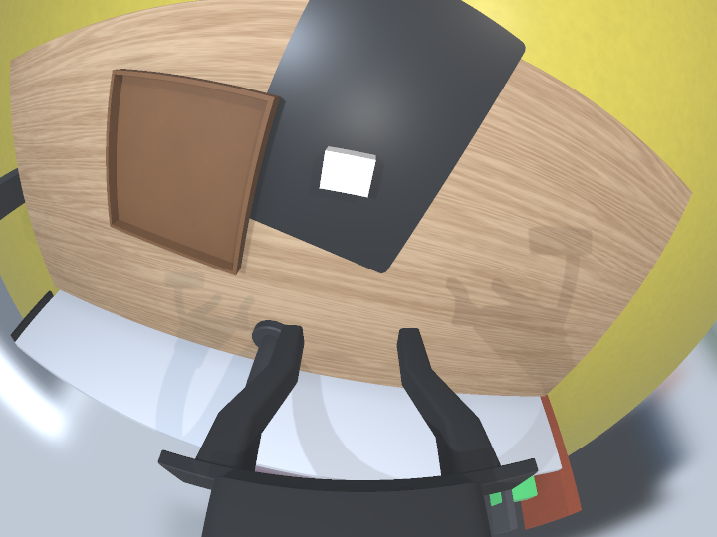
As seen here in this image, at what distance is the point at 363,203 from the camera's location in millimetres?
410

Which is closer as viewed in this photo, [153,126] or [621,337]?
[153,126]

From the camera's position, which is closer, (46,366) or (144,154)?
(144,154)

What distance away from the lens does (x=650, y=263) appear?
425 mm

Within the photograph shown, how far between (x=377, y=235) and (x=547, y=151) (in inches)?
11.37

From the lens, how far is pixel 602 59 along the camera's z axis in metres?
0.69

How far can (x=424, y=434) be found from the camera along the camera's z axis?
23.87 inches

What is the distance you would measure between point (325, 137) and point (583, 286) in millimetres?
554

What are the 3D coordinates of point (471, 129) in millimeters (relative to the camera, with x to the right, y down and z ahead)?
(149, -183, 338)

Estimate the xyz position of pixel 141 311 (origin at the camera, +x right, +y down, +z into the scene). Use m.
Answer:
(-0.538, 0.108, 0.585)

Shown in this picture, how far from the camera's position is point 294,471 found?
47.8 cm

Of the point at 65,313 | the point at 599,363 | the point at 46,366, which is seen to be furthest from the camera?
the point at 599,363

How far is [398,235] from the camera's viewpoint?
43.6 cm

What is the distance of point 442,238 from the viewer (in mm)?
435

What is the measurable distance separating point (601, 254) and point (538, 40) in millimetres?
918

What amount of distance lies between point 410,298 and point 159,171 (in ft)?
1.58

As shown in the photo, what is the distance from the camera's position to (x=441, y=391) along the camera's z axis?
10.6 cm

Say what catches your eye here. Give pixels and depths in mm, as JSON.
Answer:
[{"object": "tray", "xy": [185, 162], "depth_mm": 375}, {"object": "block", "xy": [348, 171], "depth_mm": 356}]
